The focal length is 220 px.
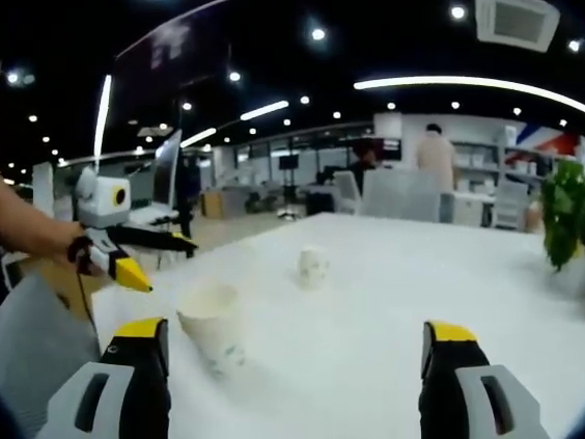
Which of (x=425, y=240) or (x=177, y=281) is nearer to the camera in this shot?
(x=177, y=281)

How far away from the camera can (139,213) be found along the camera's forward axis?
2.112 feet

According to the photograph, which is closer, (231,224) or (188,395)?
(188,395)

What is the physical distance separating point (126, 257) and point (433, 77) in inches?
147.44

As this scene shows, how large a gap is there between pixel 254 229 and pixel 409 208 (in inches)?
137.50

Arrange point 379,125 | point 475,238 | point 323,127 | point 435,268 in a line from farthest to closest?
point 323,127 → point 379,125 → point 475,238 → point 435,268

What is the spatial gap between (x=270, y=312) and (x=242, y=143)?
5872 mm

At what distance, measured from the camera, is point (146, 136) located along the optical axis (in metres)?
4.91

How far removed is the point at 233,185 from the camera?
5.70m

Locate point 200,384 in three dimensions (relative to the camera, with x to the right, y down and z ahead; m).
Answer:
(-0.113, 0.200, 0.195)

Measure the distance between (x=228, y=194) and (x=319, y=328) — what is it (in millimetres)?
5436

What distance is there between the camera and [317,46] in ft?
7.96

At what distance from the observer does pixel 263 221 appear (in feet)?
16.17

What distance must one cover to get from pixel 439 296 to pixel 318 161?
219.29 inches

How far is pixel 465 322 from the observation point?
0.25 metres

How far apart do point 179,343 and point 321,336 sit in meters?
0.22

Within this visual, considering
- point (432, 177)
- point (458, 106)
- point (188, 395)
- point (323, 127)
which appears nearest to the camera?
point (188, 395)

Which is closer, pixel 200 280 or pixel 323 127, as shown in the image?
pixel 200 280

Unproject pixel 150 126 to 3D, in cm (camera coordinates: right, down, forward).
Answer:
(-349.5, -234.7, 427.4)

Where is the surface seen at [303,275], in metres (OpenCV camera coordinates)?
(0.022, 0.115, 0.441)

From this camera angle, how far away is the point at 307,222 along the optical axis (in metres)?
1.08

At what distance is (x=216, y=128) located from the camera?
5386mm

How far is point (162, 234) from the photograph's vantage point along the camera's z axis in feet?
0.96
